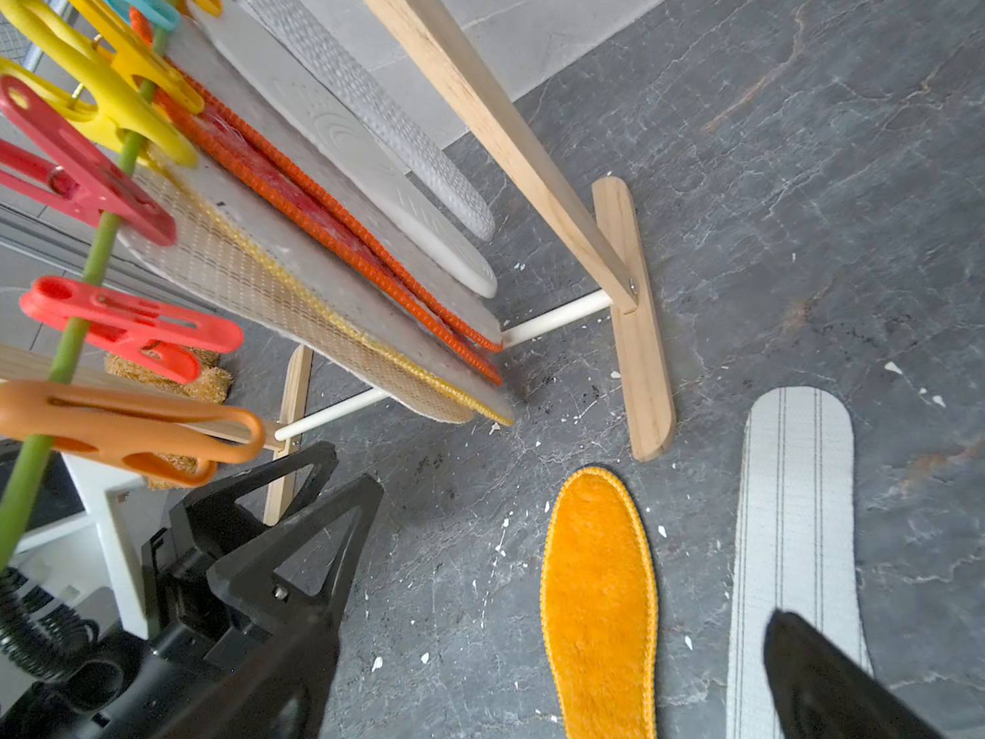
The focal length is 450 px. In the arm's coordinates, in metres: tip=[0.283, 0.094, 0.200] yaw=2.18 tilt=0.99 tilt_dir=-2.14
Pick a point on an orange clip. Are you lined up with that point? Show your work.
Orange clip: at (105, 426)
Spot straight below the gripper: (733, 609)
Gap right in the image ≈ -0.109 m
Gap up in the image ≈ 0.043 m
Image right, in the arm's axes = (cos(yaw), sin(yaw)) = (cos(2.18), sin(2.18)) = (-0.572, 0.820)
Image up, in the arm's axes = (-sin(yaw), cos(yaw)) = (-0.820, -0.572)
Move = gap right × image right + gap up × image up = -0.109 × (-0.572, 0.820) + 0.043 × (-0.820, -0.572) = (0.027, -0.114) m
New position = tip + move = (0.283, 0.094) + (0.027, -0.114) = (0.310, -0.020) m
Length of the move = √(0.027² + (-0.114)²) = 0.117 m
Lined up (within 0.02 m)? 0.117 ≥ 0.02, so no
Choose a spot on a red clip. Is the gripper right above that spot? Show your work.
Red clip: at (144, 330)
Spot straight below the gripper: (733, 609)
Gap right in the image ≈ -0.119 m
Gap up in the image ≈ 0.074 m
Image right, in the arm's axes = (cos(yaw), sin(yaw)) = (cos(2.18), sin(2.18)) = (-0.572, 0.820)
Image up, in the arm's axes = (-sin(yaw), cos(yaw)) = (-0.820, -0.572)
Move = gap right × image right + gap up × image up = -0.119 × (-0.572, 0.820) + 0.074 × (-0.820, -0.572) = (0.007, -0.140) m
New position = tip + move = (0.283, 0.094) + (0.007, -0.140) = (0.290, -0.046) m
Length of the move = √(0.007² + (-0.140)²) = 0.140 m
Lined up (within 0.02 m)? 0.140 ≥ 0.02, so no
